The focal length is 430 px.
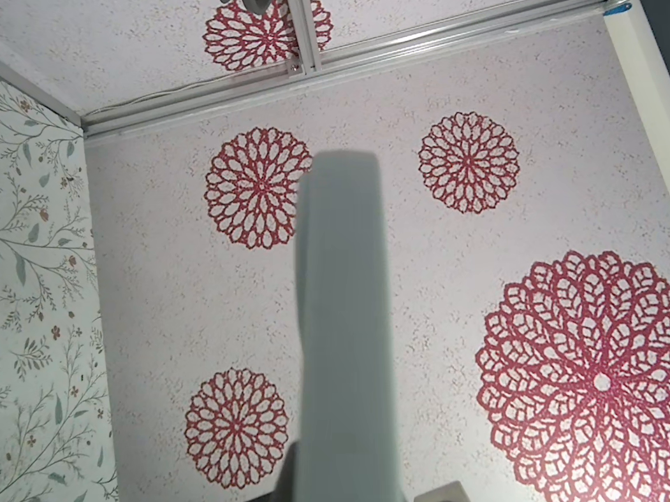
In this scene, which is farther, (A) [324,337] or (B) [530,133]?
(B) [530,133]

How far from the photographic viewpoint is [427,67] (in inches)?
29.67

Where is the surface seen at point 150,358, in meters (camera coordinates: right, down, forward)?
(-0.310, 0.167, 0.735)

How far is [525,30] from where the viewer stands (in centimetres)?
74.1

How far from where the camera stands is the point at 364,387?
0.063m

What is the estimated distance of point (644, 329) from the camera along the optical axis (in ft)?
2.230

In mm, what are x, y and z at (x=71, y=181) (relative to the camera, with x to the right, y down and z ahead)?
(-409, -103, 664)

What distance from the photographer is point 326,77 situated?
2.466 feet

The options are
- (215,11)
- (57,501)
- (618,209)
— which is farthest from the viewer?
(618,209)

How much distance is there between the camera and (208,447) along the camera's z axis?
0.712 meters

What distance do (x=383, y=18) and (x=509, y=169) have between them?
1.042 ft

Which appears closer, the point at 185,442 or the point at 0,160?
the point at 0,160

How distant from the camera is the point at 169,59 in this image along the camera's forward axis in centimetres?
67.8

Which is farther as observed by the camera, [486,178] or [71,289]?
[486,178]

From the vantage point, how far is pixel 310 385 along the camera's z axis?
0.205ft

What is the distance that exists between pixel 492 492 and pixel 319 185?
2.407 ft

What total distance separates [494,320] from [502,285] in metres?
0.054

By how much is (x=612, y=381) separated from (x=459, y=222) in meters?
0.325

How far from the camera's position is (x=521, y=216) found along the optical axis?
0.713m

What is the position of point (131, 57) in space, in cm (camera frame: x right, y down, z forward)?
(-31.9, -28.4, 65.4)

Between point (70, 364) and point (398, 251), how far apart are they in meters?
0.501

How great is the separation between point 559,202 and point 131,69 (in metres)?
0.732

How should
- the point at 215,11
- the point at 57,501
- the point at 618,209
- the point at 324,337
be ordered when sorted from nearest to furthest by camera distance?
the point at 324,337 < the point at 57,501 < the point at 215,11 < the point at 618,209
